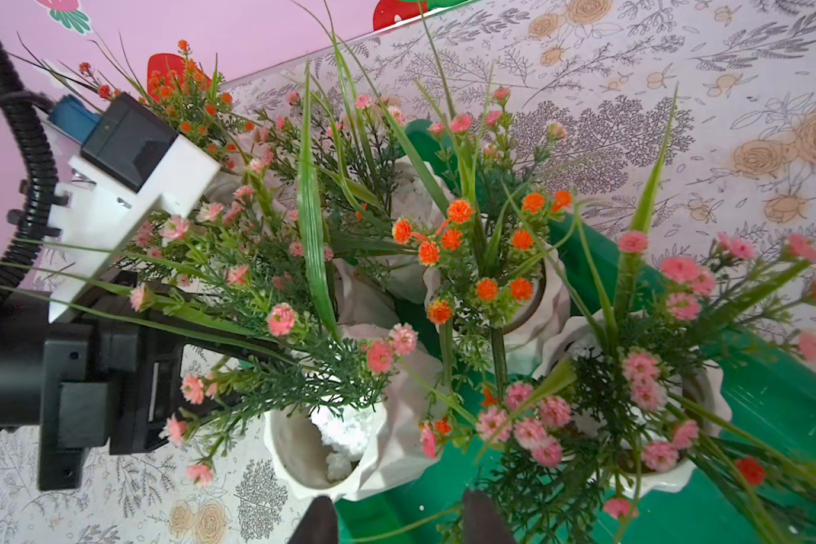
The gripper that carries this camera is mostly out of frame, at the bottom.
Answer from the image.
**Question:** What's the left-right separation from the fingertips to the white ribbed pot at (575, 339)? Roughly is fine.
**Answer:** right: 10 cm

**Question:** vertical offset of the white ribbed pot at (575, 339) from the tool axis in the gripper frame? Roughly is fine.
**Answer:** down: 3 cm

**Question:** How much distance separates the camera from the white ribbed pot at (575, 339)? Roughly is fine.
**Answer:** 22 cm

